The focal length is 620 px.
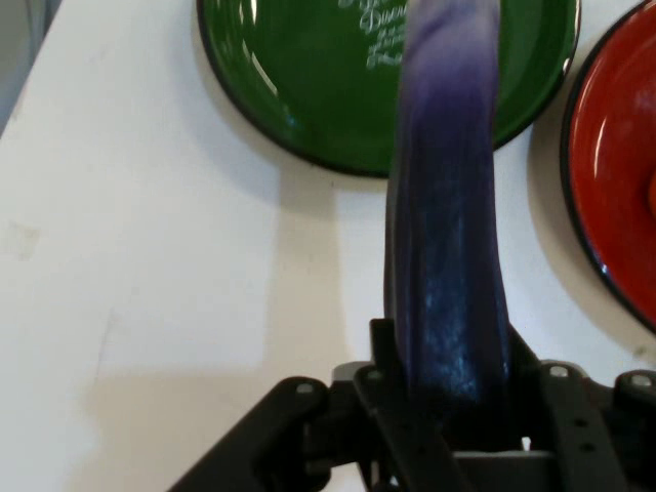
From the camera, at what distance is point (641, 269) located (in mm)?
357

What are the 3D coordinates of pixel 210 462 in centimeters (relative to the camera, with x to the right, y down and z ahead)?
(-2.0, 3.8, 10.7)

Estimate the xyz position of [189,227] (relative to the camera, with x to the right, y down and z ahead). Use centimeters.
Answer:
(-8.4, -1.1, 37.5)

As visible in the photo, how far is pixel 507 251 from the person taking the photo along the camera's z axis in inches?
14.61

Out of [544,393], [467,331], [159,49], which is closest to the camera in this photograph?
[544,393]

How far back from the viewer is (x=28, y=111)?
0.389 meters

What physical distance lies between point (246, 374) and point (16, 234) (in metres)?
0.162

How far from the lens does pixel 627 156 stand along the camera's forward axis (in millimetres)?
375

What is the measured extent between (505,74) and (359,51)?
92 mm

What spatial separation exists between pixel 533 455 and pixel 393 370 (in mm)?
38

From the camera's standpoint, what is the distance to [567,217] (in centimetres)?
37.5

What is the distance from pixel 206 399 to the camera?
35.6 centimetres

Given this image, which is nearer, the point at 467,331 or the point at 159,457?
the point at 467,331

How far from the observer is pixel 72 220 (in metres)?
0.376

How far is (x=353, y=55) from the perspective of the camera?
38.9 centimetres

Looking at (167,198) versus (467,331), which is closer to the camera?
(467,331)

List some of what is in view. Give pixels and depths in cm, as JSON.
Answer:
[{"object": "green plate", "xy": [309, 92], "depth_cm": 38.5}, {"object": "eggplant", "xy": [450, 236], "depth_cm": 14.9}]

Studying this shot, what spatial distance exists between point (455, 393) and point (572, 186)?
240 millimetres
